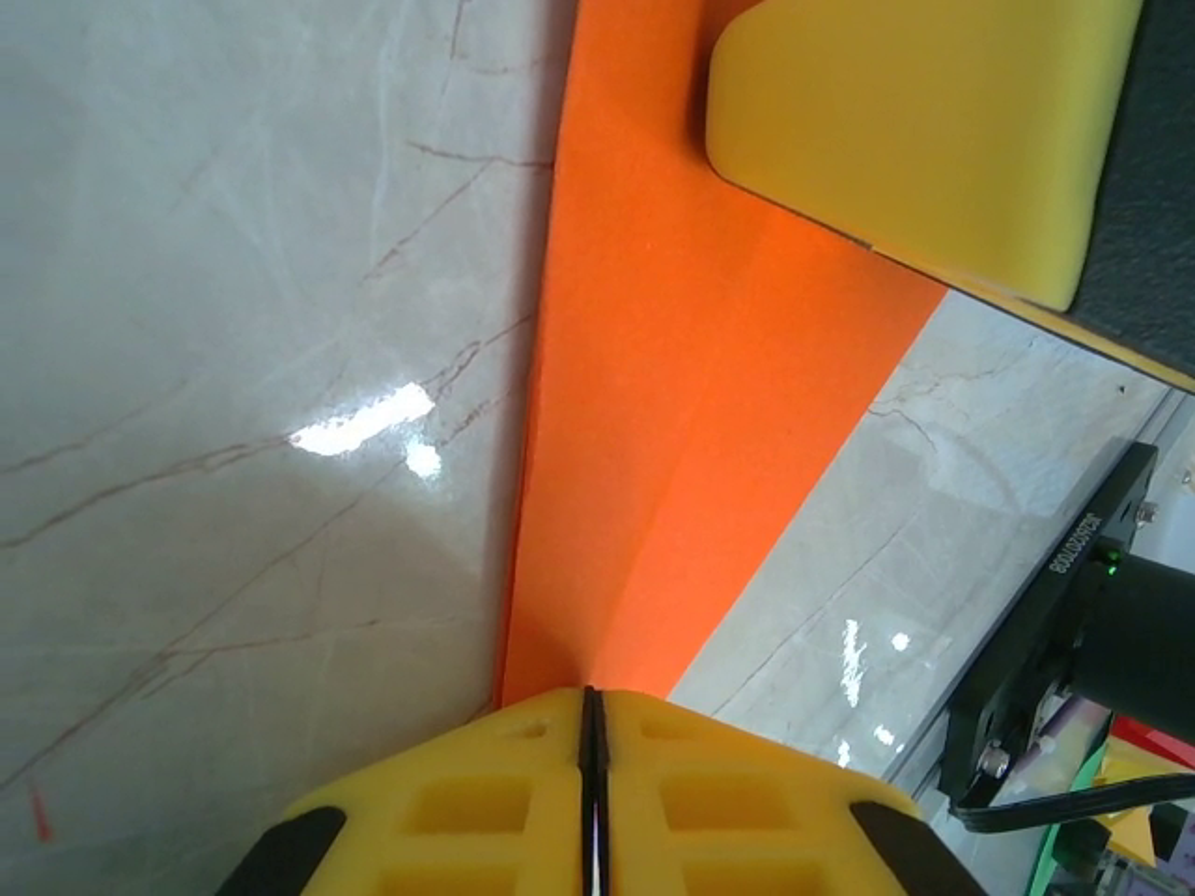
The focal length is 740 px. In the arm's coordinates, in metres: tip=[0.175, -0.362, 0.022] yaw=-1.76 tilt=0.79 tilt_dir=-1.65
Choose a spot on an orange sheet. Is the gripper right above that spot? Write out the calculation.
Orange sheet: pixel (723, 336)
Spot straight below the gripper: (564, 707)
Error right in the image ≈ 0.027 m
Error up in the image ≈ 0.046 m
Image right, in the arm's axes = (cos(yaw), sin(yaw)) = (cos(-1.76), sin(-1.76)) = (-0.188, -0.982)
Image up, in the arm's axes = (-sin(yaw), cos(yaw)) = (0.982, -0.188)
Move = error right × image right + error up × image up = 0.027 × (-0.188, -0.982) + 0.046 × (0.982, -0.188) = (0.040, -0.035) m
Goal = tip + move = (0.175, -0.362) + (0.040, -0.035) = (0.215, -0.397) m
Length of the move = √(0.040² + (-0.035)²) = 0.053 m
Lined up (within 0.02 m)? 0.053 ≥ 0.02, so no
